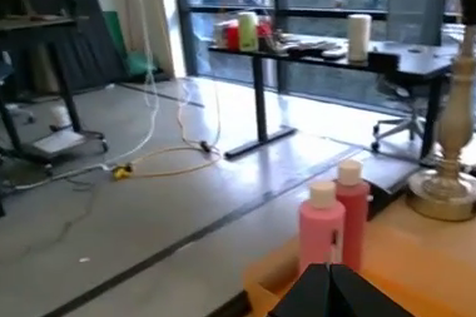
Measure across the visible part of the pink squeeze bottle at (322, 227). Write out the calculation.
Actual size ≈ 4.5 cm
Opposite edges: (300, 227), (342, 227)
Apparent size = 342 - 300 = 42 px
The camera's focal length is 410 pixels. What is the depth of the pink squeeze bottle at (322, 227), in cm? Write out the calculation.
Depth = focal length · actual size / apparent size = 410 · 4.5 / 42 = 43.9 cm
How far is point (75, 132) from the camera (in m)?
3.220
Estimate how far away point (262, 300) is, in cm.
44.6
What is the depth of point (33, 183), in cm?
271.9
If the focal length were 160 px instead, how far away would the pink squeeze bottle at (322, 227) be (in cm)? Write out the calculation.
Depth = focal length · actual size / apparent size = 160 · 4.5 / 42 = 17.1 cm
